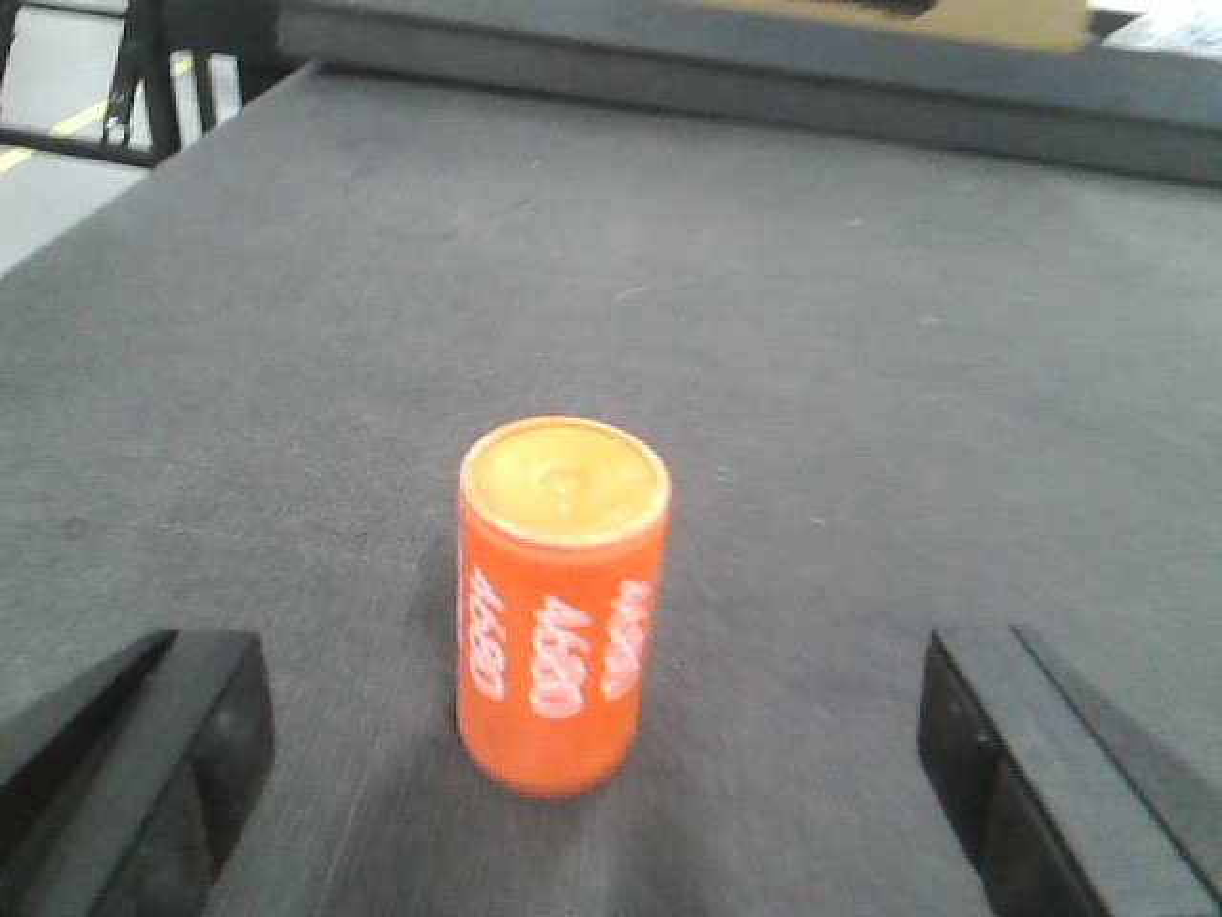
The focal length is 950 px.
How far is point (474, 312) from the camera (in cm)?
41.7
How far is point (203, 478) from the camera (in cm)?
30.5
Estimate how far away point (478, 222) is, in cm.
49.6
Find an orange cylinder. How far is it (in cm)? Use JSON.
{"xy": [562, 495], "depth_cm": 19.2}
